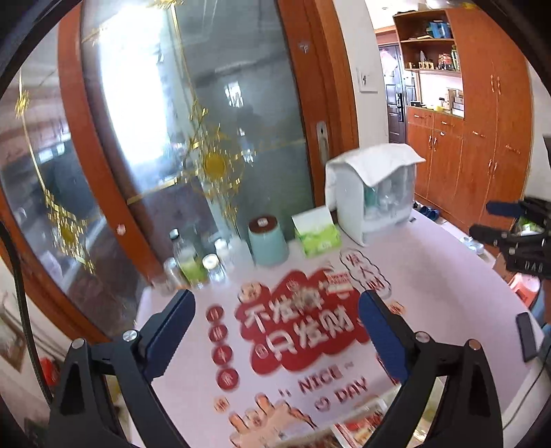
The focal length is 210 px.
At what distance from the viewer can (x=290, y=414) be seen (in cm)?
30.3

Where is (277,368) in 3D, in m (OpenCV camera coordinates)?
(0.008, 0.295, 0.394)

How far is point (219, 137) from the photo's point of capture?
0.534m

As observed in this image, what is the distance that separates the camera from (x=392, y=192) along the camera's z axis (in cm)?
56.9

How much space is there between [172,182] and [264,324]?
0.468 meters

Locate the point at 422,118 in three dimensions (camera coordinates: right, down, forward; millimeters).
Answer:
(1434, -1109, 1450)

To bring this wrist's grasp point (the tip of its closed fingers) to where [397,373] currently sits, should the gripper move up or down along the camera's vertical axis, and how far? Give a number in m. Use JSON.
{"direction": "down", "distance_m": 0.020}

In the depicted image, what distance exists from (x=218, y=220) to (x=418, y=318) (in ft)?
2.109

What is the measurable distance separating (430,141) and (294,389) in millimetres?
2216

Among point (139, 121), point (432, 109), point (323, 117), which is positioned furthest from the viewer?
point (432, 109)

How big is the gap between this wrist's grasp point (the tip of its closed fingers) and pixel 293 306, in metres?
0.427

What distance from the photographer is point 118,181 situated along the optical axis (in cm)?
49.2

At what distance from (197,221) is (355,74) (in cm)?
70.2

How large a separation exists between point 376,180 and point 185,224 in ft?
1.877

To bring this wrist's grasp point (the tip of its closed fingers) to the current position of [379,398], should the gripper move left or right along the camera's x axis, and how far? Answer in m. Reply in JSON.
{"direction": "right", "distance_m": 0.174}

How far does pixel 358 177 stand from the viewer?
0.503 meters

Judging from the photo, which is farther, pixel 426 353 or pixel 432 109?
pixel 432 109

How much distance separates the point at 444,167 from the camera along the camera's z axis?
4.791ft

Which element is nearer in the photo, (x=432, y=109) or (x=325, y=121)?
(x=325, y=121)

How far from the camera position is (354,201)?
0.568 m

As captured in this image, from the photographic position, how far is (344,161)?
50.6 centimetres

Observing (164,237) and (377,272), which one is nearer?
(377,272)

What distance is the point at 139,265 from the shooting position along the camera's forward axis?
61.5 centimetres

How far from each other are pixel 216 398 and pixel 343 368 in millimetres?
284

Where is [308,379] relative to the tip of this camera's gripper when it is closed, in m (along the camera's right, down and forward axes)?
(0.071, 0.269, 0.232)

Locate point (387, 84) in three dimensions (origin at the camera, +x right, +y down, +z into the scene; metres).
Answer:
(1.534, -2.007, 2.033)

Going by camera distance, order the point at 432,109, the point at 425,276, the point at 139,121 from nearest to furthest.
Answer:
the point at 139,121, the point at 425,276, the point at 432,109
